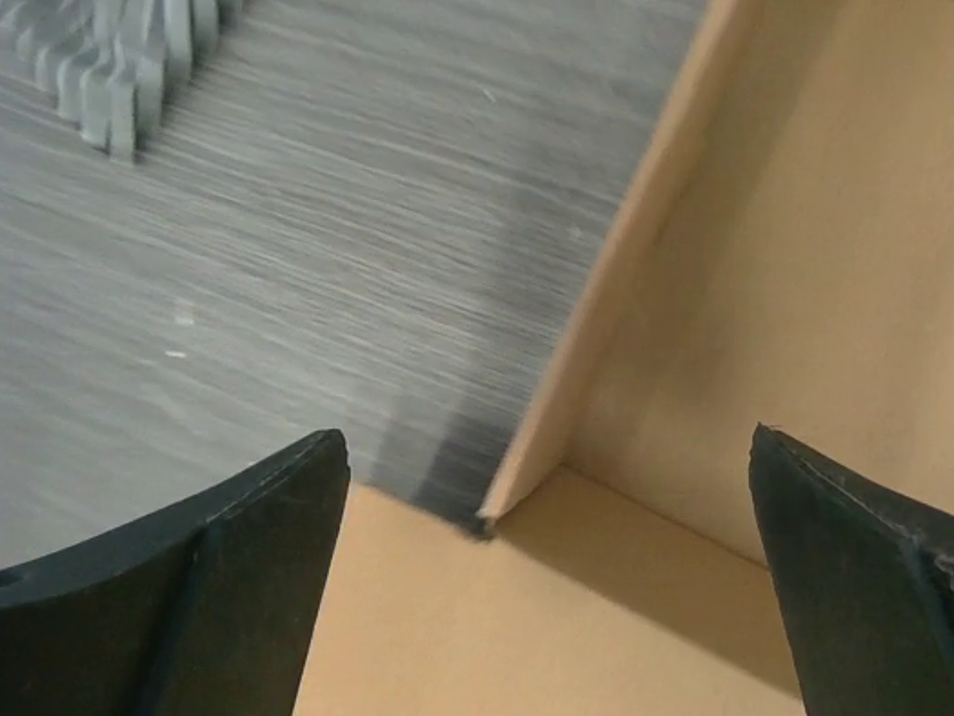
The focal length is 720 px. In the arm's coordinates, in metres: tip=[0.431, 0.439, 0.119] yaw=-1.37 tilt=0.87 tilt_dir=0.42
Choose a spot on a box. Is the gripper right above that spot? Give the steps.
Box: at (874, 244)
Going straight down, the gripper lands at: (617, 401)
Gap right in the image ≈ 0.081 m
Gap up in the image ≈ 0.050 m
Image right, in the arm's axes = (cos(yaw), sin(yaw)) = (cos(-1.37), sin(-1.37)) = (0.199, -0.980)
Image up, in the arm's axes = (-sin(yaw), cos(yaw)) = (0.980, 0.199)
Move = gap right × image right + gap up × image up = 0.081 × (0.199, -0.980) + 0.050 × (0.980, 0.199) = (0.065, -0.069) m
New position = tip + move = (0.431, 0.439) + (0.065, -0.069) = (0.496, 0.370) m
Distance to move = √(0.065² + (-0.069)²) = 0.095 m
Lined up (within 0.02 m)? 0.095 ≥ 0.02, so no
